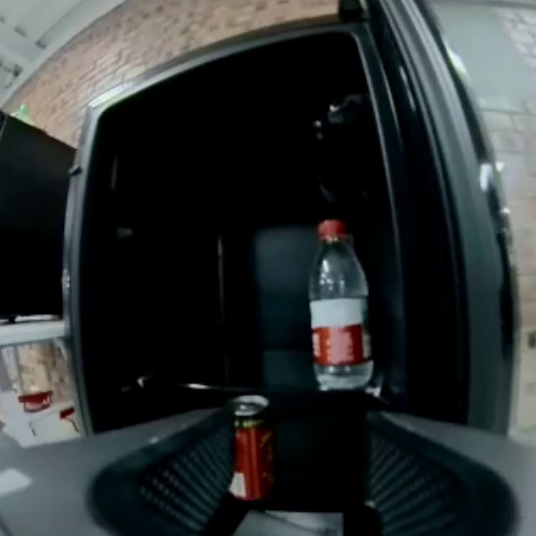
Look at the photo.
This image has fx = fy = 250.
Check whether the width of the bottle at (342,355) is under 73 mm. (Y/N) Y
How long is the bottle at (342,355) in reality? 176 mm
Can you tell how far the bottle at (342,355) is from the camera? 242 mm
